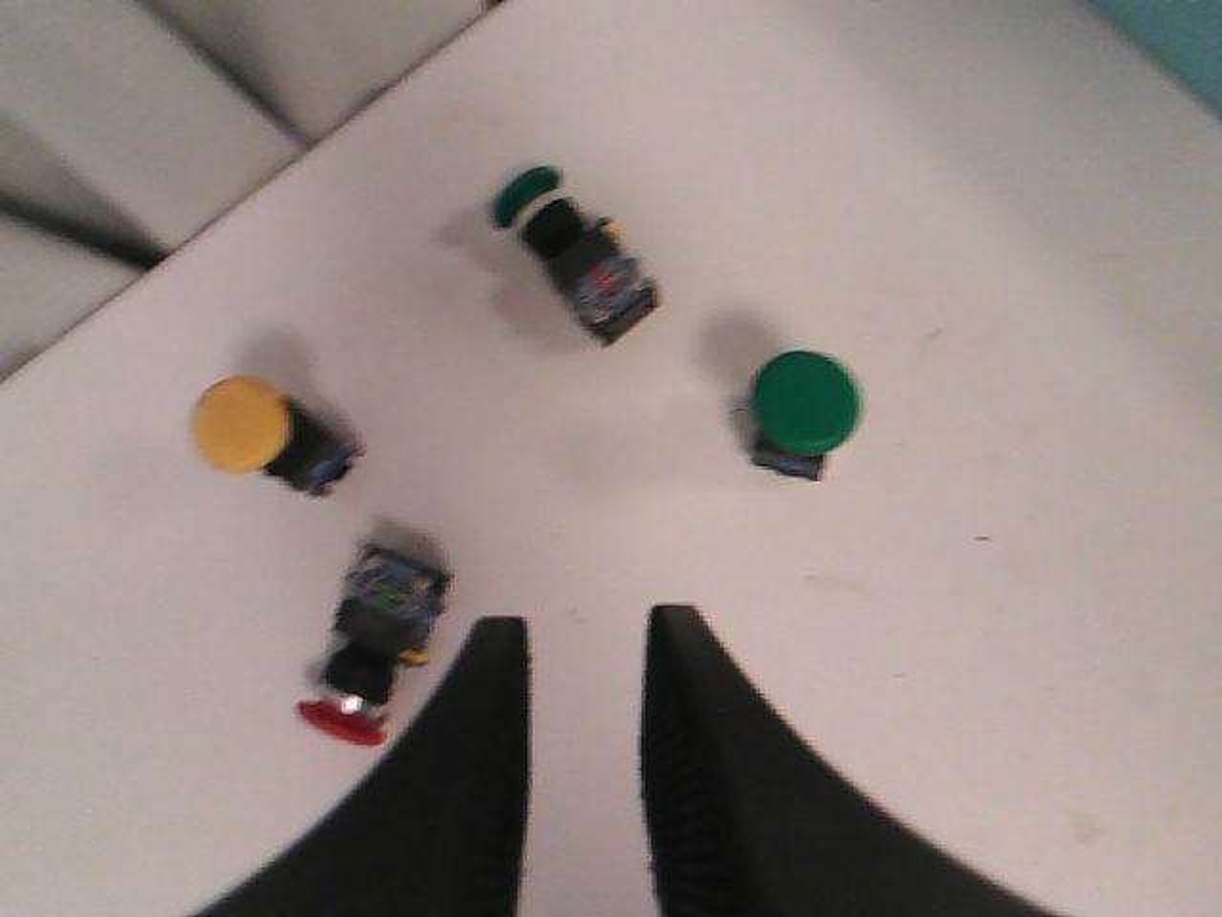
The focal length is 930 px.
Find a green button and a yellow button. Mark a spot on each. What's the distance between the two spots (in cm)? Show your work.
Green button: pixel (804, 396), depth ~ 33.1 cm
Yellow button: pixel (243, 421), depth ~ 35.8 cm
Offset across the image ~ 20.9 cm
Depth offset = 35.8 - 33.1 = 2.7 cm
Straight-line distance = sqrt(offset across the image**2 + depth offset**2) = sqrt(20.9**2 + 2.7**2) = 21.1 cm
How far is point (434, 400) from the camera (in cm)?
43.1
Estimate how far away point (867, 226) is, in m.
0.414
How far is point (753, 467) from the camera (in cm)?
40.4
